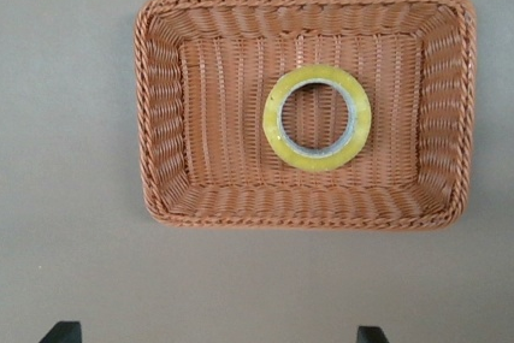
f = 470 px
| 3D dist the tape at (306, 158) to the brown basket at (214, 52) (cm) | 16.2 |
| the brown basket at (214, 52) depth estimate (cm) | 53.5 |
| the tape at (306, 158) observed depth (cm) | 50.5 |
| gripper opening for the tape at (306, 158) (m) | 0.113 |
